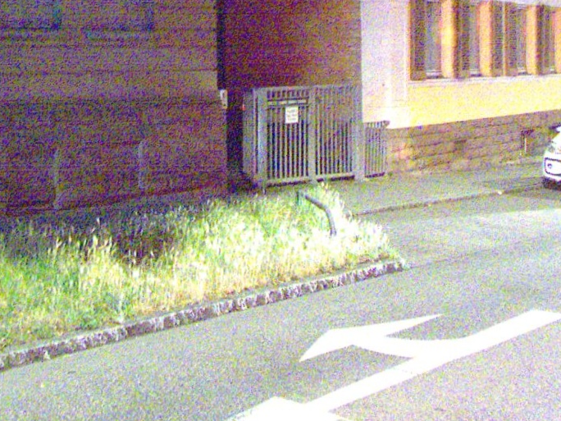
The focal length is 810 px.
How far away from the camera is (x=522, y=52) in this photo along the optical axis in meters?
20.4

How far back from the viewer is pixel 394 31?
15222mm

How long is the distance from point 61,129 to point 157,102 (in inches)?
63.2

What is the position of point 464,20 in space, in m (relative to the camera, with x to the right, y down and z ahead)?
(3.55, -3.64, 17.04)

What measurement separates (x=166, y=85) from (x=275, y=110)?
250 centimetres

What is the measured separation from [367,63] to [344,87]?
602mm

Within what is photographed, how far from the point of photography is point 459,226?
10581 millimetres

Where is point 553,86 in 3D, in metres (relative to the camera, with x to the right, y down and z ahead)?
(6.25, -2.90, 20.99)

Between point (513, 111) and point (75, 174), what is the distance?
12.5m

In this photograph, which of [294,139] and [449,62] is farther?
[449,62]

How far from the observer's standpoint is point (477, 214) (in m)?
11.7

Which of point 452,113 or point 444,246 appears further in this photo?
point 452,113

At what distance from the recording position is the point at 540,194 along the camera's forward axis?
14.4 metres

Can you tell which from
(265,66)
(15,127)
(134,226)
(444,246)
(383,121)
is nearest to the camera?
(134,226)

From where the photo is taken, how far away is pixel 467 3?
17002 mm

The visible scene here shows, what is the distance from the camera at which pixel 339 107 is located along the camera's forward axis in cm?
1612

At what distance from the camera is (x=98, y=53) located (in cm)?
968

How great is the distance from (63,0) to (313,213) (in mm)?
3711

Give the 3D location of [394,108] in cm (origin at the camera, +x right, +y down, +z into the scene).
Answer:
(198, -180, 1545)

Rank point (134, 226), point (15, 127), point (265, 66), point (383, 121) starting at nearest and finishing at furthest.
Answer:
point (134, 226) → point (15, 127) → point (383, 121) → point (265, 66)

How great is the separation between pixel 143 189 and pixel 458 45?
890 cm

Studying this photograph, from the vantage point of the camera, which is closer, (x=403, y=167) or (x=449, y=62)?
(x=403, y=167)

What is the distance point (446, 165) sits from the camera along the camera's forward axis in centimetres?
1711
